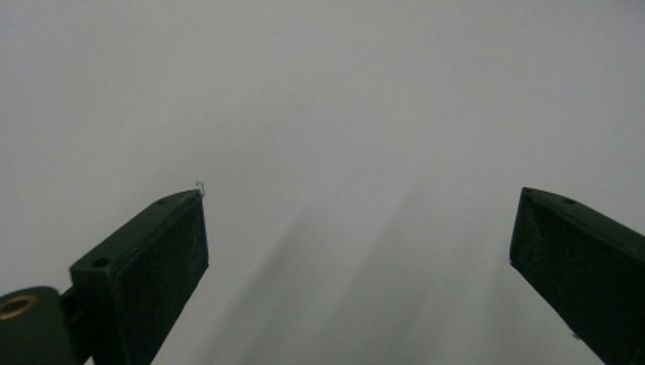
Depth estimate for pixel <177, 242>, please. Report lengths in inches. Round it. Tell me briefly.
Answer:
It's roughly 3 inches from the lens.
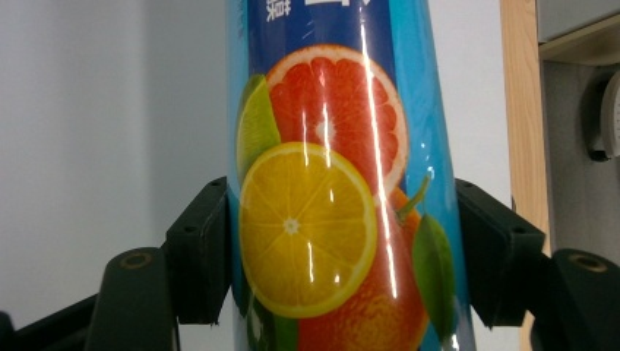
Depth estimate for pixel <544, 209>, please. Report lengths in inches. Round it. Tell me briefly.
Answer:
It's roughly 15 inches from the lens.
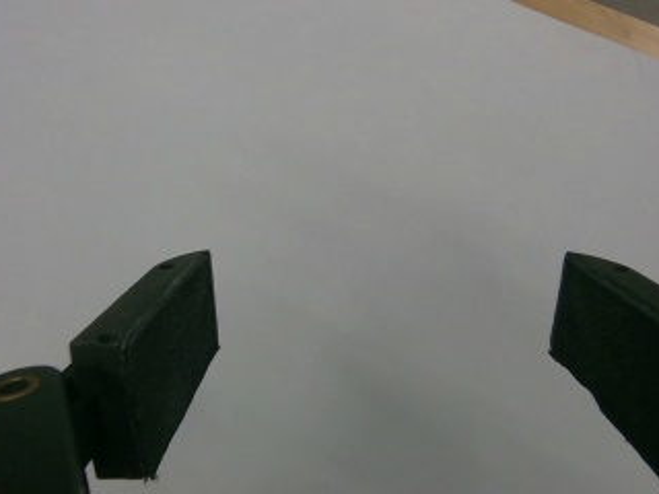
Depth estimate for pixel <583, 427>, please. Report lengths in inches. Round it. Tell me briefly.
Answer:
It's roughly 6 inches from the lens.
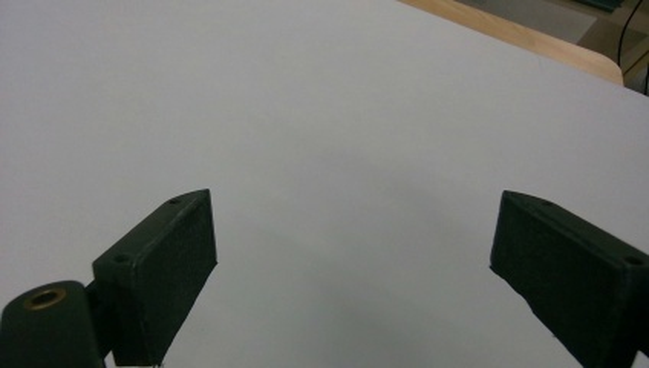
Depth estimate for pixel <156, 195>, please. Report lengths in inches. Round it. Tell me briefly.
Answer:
It's roughly 6 inches from the lens.
